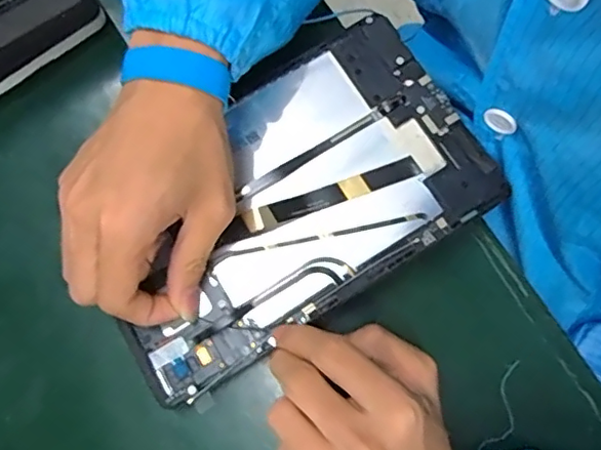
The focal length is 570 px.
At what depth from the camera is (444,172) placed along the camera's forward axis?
355mm

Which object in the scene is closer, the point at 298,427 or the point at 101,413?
the point at 298,427

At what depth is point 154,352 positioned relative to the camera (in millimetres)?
340

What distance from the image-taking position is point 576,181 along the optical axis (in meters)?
0.285

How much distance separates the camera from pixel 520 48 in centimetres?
26.0

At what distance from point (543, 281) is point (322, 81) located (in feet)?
0.754

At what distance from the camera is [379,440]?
0.262m

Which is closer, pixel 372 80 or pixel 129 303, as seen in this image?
pixel 129 303

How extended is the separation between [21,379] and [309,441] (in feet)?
0.650

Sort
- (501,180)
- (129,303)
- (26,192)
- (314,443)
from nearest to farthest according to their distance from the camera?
1. (314,443)
2. (129,303)
3. (501,180)
4. (26,192)

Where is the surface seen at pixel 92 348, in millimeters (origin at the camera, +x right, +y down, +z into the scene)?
(-131, 77, 368)

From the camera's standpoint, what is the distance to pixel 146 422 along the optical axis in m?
0.362

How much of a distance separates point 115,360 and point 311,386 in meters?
0.146

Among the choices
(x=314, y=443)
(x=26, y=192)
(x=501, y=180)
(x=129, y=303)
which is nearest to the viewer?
(x=314, y=443)

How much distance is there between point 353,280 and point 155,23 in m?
0.184

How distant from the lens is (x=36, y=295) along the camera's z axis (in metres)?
0.380

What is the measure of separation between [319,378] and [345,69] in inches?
7.83

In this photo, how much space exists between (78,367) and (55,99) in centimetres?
18.7

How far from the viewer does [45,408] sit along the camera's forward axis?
36.1cm

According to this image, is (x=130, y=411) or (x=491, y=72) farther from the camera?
(x=130, y=411)

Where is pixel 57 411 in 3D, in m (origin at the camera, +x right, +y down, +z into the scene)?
(-0.149, 0.115, 0.361)

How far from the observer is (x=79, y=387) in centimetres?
36.4

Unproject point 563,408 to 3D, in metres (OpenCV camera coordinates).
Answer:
(0.161, 0.112, 0.350)
